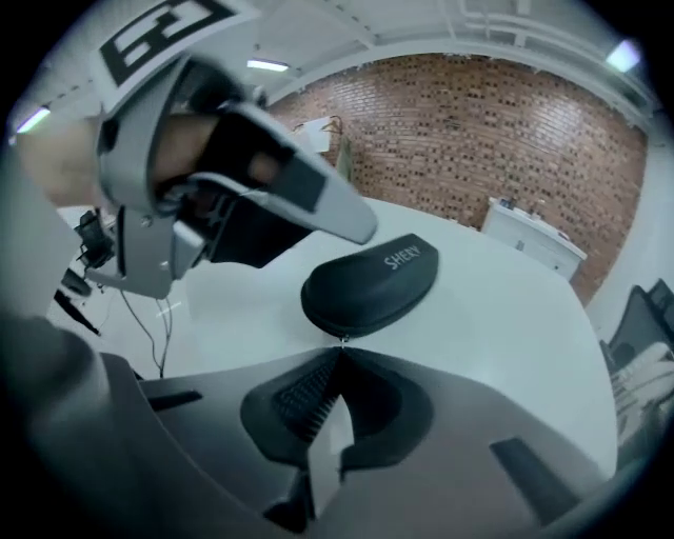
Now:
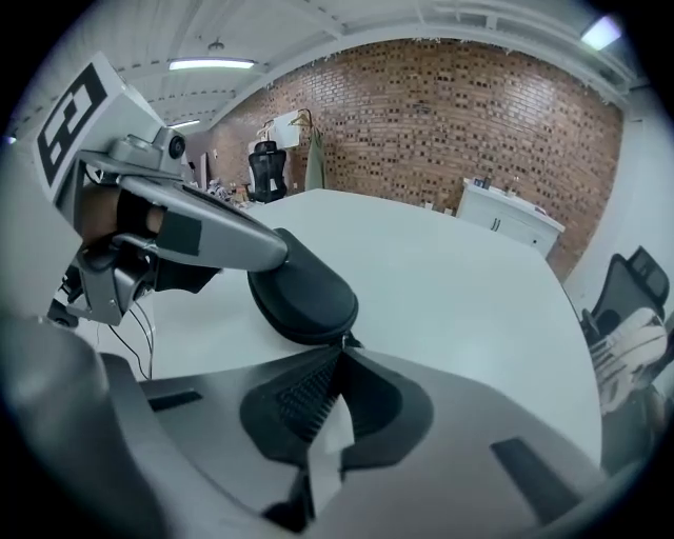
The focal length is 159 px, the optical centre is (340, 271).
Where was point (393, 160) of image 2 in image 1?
[420, 173]
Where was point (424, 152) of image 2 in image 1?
[452, 168]
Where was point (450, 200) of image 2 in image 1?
[475, 218]
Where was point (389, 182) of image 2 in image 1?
[414, 195]
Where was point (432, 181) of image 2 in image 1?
[458, 198]
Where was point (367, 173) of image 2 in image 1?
[393, 184]
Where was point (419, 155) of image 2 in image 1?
[447, 170]
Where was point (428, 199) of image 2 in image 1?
[452, 215]
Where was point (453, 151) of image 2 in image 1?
[480, 169]
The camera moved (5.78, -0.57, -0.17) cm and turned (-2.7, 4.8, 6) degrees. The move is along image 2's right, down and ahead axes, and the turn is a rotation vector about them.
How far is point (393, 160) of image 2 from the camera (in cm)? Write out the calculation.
In image 1: (420, 173)
Lens distortion: too large to triangulate
Estimated depth: about 162.0 cm
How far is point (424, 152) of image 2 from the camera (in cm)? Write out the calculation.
In image 1: (452, 168)
Lens distortion: too large to triangulate
Estimated depth: about 137.5 cm
